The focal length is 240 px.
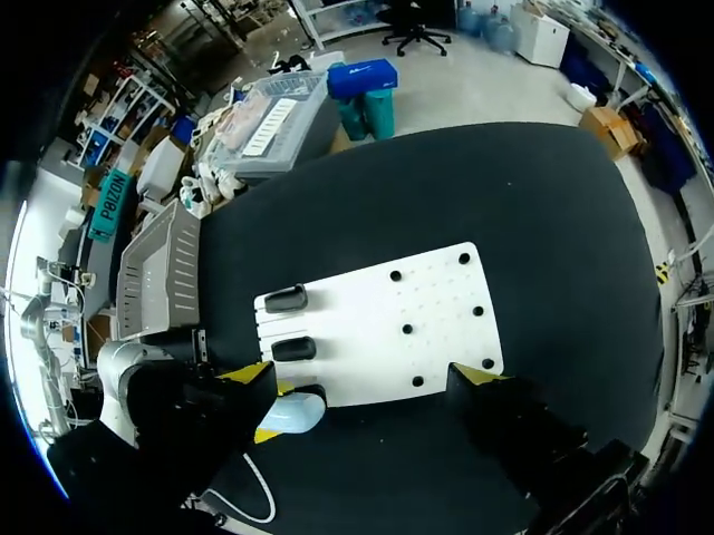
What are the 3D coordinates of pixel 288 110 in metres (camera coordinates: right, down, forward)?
(-0.216, -0.498, 0.537)

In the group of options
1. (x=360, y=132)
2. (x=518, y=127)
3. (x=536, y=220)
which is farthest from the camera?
(x=360, y=132)

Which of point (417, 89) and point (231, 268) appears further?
point (417, 89)

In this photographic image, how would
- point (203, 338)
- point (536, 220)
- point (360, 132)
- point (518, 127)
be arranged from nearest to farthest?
point (203, 338) → point (536, 220) → point (518, 127) → point (360, 132)

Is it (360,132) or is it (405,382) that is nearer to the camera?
(405,382)

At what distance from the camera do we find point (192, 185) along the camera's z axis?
685mm

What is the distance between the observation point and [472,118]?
108.5 centimetres

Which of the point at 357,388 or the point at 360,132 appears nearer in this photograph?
the point at 357,388

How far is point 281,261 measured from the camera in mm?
319

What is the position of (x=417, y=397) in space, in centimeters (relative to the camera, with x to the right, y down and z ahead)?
(6.4, 13.6, 24.2)

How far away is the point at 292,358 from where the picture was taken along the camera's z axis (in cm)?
25.4

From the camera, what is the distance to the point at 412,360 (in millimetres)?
246

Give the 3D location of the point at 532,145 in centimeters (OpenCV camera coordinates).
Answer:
(27.0, -21.3, 25.3)

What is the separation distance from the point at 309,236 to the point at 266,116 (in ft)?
1.843

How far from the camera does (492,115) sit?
105.7cm

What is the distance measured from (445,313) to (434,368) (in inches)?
2.44

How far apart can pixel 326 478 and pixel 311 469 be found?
0.025 meters

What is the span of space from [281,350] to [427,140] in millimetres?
350

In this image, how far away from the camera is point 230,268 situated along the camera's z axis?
34.6 centimetres

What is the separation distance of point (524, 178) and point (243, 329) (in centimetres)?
46.7

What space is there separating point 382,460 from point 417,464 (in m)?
0.046

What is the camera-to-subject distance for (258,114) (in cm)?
58.6

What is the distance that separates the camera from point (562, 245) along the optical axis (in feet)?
0.732
